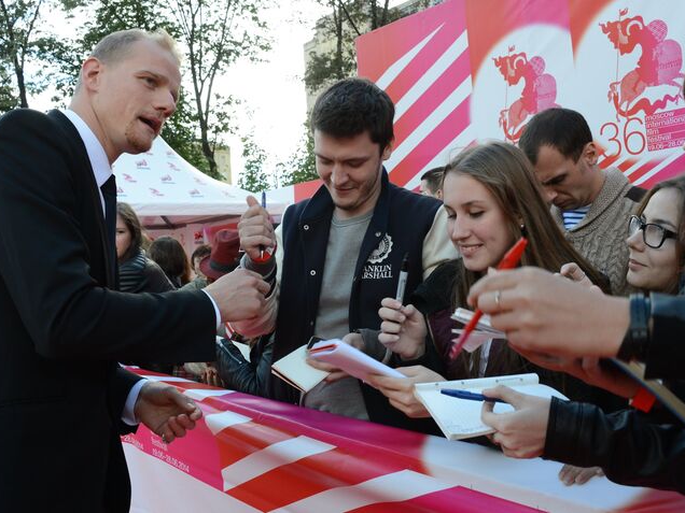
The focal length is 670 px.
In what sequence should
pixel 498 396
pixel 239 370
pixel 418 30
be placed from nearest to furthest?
pixel 498 396 → pixel 239 370 → pixel 418 30

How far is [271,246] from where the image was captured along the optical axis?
7.63 ft

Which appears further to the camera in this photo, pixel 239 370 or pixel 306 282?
pixel 239 370

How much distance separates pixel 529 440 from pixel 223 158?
6418cm

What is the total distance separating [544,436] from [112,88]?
153cm

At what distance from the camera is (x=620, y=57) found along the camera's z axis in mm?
4085

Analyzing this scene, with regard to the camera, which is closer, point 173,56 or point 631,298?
point 631,298

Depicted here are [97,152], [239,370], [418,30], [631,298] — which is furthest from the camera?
[418,30]

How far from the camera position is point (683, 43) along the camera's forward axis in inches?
147

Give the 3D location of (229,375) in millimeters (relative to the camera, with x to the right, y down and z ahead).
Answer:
(-523, 556, 3111)

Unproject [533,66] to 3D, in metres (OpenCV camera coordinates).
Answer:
(1.35, -1.35, 4.71)

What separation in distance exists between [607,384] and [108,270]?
127 cm

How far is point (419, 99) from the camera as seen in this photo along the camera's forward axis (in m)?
6.15

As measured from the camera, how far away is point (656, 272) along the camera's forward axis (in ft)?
7.39

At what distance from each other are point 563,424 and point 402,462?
561 mm

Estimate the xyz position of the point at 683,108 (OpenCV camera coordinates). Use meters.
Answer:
(1.94, -0.85, 3.79)

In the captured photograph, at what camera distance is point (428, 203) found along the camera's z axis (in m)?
2.44

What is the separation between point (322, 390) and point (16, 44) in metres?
21.9

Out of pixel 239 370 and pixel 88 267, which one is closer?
pixel 88 267

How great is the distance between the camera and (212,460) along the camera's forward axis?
100 inches

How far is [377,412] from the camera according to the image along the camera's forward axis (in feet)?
7.31

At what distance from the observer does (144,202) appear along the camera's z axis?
439 inches

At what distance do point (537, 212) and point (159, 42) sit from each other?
1309 mm
